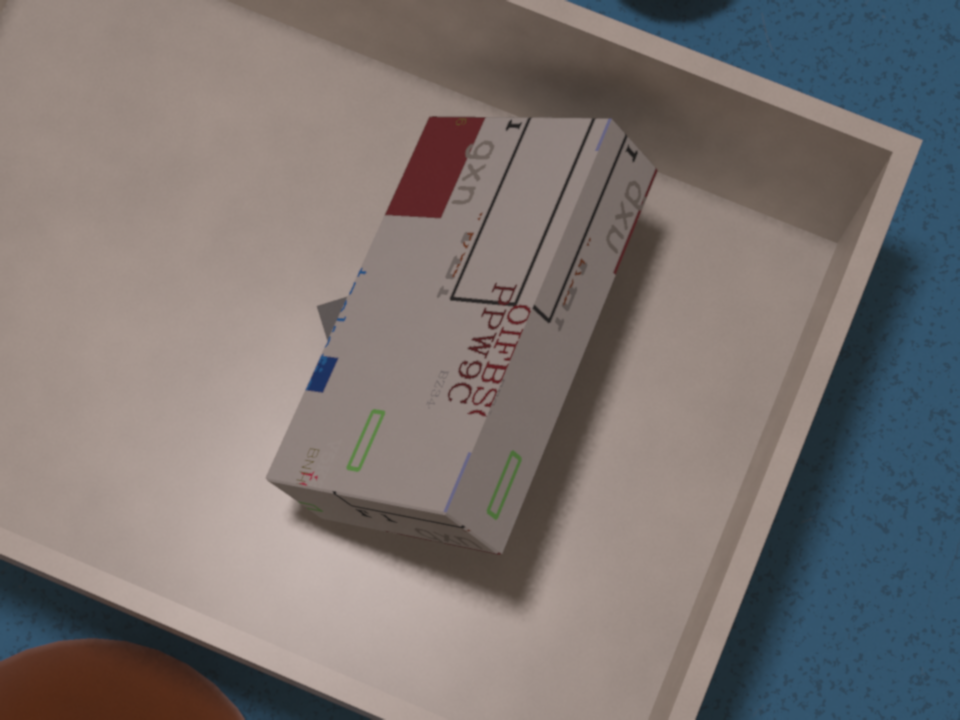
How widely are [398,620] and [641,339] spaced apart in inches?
5.93

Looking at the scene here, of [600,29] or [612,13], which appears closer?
[600,29]

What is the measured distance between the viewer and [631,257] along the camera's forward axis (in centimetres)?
81.1

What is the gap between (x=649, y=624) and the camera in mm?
778

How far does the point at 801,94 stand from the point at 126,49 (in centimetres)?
29.7

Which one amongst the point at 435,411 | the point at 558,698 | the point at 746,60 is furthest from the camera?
the point at 746,60

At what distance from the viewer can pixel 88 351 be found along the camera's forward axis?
805 mm

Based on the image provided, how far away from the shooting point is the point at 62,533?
788 millimetres

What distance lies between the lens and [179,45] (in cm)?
83.4

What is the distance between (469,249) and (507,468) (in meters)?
0.089

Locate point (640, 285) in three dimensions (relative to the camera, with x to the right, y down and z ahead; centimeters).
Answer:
(6.6, -3.1, 80.9)

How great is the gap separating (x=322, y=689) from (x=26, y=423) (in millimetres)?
210

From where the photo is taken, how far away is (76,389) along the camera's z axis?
2.629 ft

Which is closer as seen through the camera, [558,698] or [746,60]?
[558,698]

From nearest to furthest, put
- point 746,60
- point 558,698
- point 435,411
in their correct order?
point 435,411, point 558,698, point 746,60

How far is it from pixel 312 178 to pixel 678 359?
0.556ft

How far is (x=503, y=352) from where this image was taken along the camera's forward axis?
69.9 cm

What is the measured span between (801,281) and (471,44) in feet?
0.551

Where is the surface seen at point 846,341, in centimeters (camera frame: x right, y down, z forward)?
(15.0, -0.8, 80.6)

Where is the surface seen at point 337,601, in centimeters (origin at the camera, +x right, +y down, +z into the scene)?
(-5.7, 9.6, 78.1)

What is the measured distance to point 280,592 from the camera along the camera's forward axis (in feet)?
2.567

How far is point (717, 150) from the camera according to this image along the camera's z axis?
76.7 centimetres
